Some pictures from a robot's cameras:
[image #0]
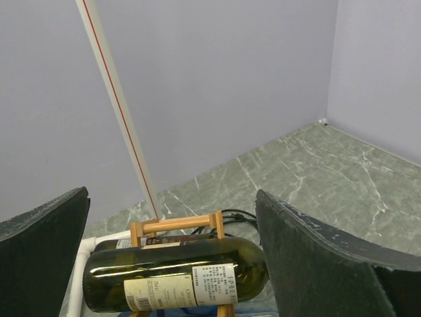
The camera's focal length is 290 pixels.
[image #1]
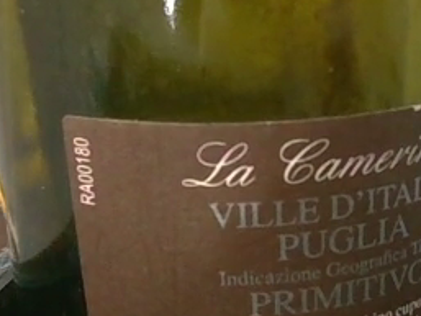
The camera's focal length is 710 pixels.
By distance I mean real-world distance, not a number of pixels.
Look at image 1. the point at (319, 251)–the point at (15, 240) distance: 2 inches
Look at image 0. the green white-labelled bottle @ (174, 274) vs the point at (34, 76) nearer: the green white-labelled bottle @ (174, 274)
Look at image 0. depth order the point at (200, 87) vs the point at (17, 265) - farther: the point at (200, 87)
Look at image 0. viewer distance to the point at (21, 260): 3 inches
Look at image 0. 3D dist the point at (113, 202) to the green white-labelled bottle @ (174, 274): 20 inches
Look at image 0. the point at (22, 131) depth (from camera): 23 inches
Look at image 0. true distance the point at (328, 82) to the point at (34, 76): 34 inches
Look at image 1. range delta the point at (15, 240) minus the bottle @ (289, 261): 1 inch
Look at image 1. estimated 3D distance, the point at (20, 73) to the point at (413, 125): 2 inches
